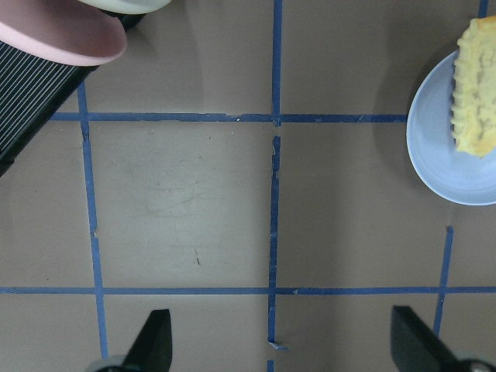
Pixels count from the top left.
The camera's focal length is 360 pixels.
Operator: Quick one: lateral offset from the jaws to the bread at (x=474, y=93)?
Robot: right 0.231 meters
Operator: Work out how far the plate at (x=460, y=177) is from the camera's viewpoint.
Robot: 0.465 meters
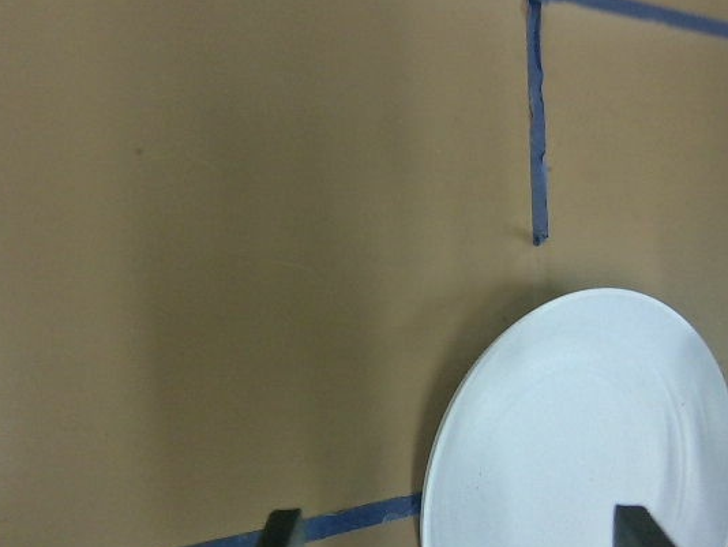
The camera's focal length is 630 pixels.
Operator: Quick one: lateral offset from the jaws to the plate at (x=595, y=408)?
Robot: right 0.085 meters
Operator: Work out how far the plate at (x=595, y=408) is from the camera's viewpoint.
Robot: 0.328 meters
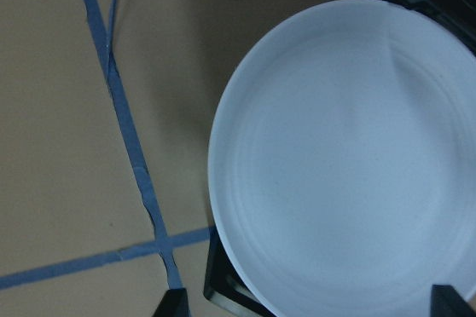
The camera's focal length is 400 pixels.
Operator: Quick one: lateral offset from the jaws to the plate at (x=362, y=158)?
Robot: right 0.044 meters
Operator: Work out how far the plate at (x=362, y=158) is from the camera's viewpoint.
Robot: 0.260 meters
